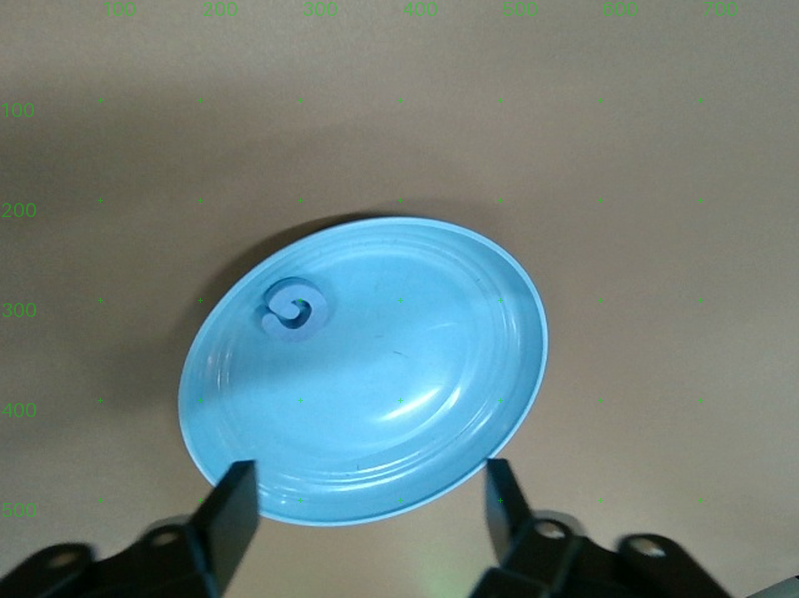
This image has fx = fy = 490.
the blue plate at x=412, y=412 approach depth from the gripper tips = 0.130 meters
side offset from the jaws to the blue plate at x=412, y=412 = 0.018 meters right
